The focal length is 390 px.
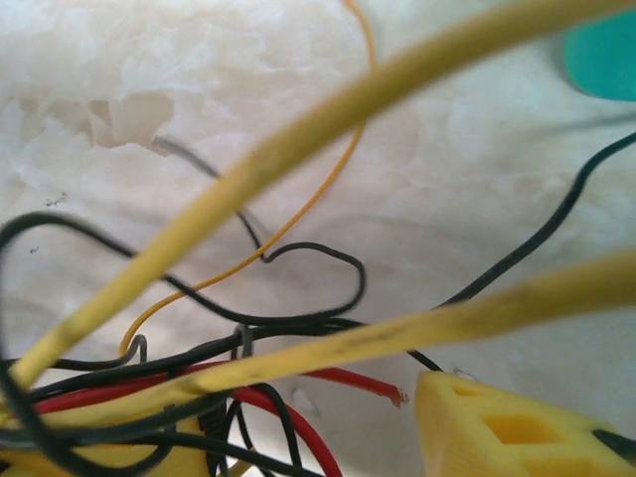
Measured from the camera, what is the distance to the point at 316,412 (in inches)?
3.04

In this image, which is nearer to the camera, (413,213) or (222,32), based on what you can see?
(413,213)

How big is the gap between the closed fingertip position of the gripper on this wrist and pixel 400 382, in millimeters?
39

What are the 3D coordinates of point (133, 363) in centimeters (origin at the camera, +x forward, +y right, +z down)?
(13.7, -6.5, 4.3)

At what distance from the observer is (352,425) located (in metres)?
0.070

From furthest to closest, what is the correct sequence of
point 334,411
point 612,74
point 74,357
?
point 74,357 > point 612,74 > point 334,411

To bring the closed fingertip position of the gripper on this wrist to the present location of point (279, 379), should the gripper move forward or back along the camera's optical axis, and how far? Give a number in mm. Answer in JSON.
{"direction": "forward", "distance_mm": 28}

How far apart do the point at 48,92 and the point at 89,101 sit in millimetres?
23

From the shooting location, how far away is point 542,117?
0.430 ft

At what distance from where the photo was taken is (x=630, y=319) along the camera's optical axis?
0.115 meters

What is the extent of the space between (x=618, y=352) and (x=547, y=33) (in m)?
0.109

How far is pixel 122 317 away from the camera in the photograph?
0.143 m

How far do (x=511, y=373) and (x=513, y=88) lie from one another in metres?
0.095

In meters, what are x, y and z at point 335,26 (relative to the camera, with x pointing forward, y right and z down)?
(0.152, 0.007, -0.084)

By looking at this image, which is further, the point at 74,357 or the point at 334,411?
the point at 74,357

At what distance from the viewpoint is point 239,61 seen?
0.512 feet

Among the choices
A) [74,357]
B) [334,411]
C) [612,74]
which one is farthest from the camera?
[74,357]

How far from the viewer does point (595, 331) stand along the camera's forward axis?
11.6 cm

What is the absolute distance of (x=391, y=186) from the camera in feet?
0.444

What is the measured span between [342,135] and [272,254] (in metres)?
0.050

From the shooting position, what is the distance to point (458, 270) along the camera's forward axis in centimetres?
12.6

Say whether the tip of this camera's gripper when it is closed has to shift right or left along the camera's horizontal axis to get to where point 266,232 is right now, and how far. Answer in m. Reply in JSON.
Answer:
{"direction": "left", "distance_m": 0.019}

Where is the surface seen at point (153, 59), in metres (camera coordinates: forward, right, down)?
(0.163, -0.069, -0.077)

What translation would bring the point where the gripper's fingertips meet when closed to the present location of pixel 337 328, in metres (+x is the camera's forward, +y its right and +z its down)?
(0.035, 0.006, -0.007)

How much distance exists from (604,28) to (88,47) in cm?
19.3

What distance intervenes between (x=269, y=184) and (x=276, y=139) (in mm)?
17

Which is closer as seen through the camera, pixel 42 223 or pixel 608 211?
pixel 608 211
